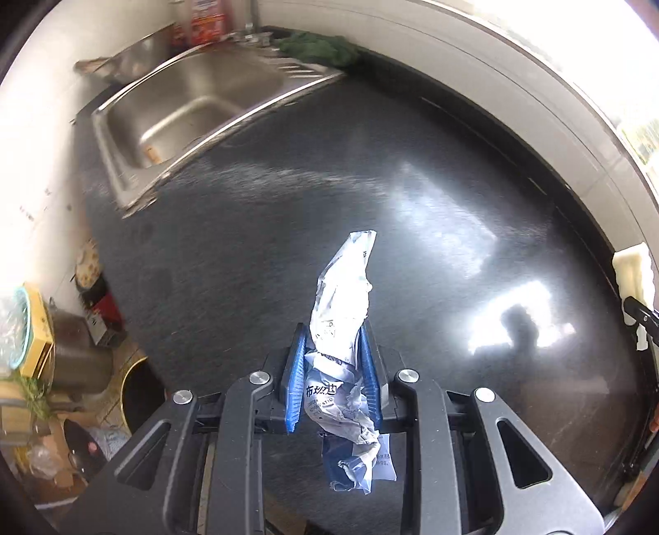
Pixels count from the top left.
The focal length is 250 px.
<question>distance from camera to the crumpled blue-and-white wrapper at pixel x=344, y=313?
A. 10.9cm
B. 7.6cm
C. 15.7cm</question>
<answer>A</answer>
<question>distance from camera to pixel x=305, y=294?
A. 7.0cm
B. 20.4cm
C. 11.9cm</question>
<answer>B</answer>
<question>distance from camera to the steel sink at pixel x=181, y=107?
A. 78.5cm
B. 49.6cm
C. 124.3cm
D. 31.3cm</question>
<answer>B</answer>
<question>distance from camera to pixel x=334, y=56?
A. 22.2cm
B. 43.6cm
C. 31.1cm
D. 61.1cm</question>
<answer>C</answer>
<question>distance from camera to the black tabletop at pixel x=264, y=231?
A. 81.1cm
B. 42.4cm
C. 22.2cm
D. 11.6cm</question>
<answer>C</answer>
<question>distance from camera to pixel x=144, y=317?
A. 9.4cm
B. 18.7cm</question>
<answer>B</answer>
